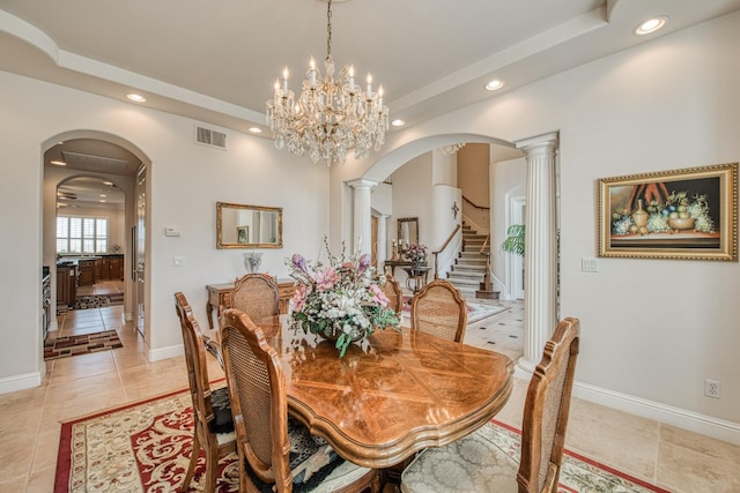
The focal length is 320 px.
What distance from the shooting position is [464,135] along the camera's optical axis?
3.69 meters

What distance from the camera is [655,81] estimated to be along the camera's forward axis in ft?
7.94

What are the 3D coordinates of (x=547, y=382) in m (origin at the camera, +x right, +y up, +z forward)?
(0.51, -0.40, 0.93)

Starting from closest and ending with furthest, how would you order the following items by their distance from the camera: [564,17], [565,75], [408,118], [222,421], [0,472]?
[222,421]
[0,472]
[564,17]
[565,75]
[408,118]

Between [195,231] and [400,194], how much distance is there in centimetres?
682

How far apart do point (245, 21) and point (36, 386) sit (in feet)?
12.3

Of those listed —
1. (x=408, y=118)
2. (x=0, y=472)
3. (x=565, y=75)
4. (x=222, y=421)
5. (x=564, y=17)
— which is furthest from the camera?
(x=408, y=118)

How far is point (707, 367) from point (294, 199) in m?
4.68

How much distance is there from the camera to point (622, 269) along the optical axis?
2574 millimetres

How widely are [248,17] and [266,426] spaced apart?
8.92 feet

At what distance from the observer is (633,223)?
8.23ft

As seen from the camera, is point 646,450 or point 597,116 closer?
point 646,450

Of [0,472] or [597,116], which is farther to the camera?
[597,116]

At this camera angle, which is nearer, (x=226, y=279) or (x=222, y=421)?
(x=222, y=421)

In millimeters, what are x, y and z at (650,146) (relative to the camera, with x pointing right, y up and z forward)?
(2137, 767, 2434)

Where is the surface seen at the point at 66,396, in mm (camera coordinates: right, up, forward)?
(-2675, -1325, 2814)

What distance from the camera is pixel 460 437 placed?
1098mm

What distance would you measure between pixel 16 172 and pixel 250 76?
229 centimetres

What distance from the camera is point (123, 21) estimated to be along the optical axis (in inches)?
95.5

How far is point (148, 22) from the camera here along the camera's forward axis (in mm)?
2447

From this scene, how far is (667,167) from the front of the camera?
2357 mm

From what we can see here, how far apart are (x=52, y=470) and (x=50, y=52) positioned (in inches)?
121

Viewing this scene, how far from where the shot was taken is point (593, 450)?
2.10 metres
